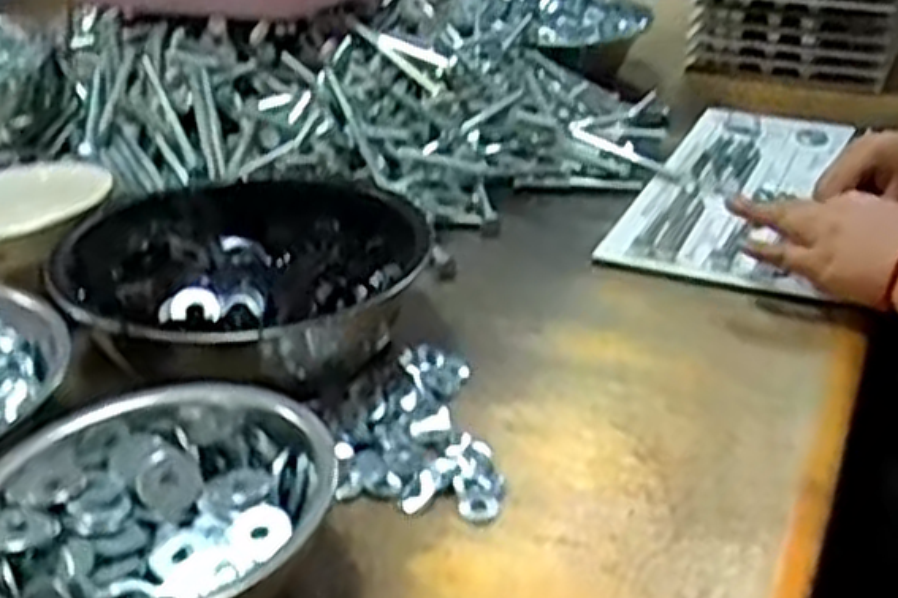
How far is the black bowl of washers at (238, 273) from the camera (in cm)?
73.9
